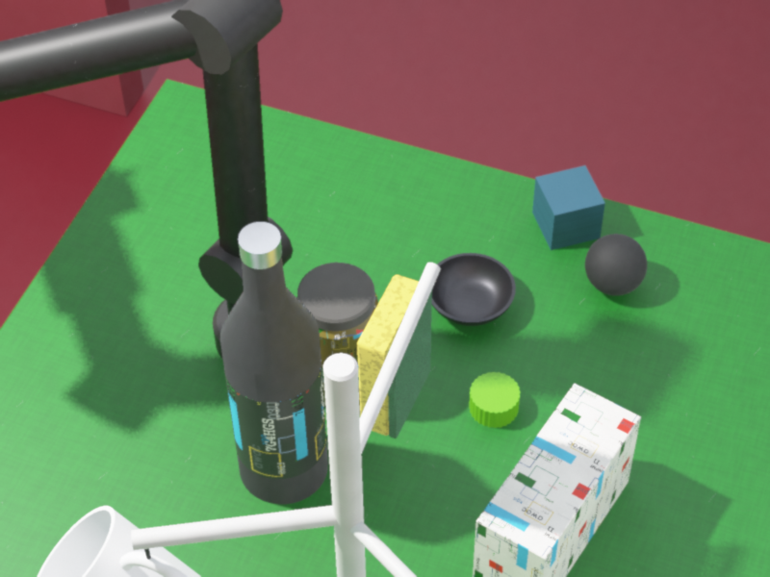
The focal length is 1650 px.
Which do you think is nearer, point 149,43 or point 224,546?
point 149,43

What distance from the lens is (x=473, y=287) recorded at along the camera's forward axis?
5.014 feet

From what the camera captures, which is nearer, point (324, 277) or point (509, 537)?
point (509, 537)

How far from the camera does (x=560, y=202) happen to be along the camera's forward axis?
153.1cm

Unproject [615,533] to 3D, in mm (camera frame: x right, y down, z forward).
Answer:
(191, 203, 1369)

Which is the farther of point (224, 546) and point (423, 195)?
point (423, 195)

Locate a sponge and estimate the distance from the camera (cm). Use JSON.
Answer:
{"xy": [379, 350], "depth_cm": 114.9}

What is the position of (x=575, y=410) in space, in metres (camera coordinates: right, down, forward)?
(0.153, 0.098, 1.326)

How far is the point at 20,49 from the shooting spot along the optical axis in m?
1.191

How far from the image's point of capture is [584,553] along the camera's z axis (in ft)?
4.453

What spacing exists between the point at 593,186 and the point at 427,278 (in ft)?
1.383

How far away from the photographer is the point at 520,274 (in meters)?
1.542

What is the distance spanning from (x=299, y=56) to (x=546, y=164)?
490 millimetres

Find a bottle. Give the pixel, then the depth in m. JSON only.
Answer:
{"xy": [273, 378], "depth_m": 1.247}

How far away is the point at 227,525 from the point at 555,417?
1.027 feet

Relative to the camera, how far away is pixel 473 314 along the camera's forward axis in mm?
1508

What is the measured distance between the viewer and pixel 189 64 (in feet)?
9.438

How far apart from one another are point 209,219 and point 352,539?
51.6 cm

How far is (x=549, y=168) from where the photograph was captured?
2.715 metres
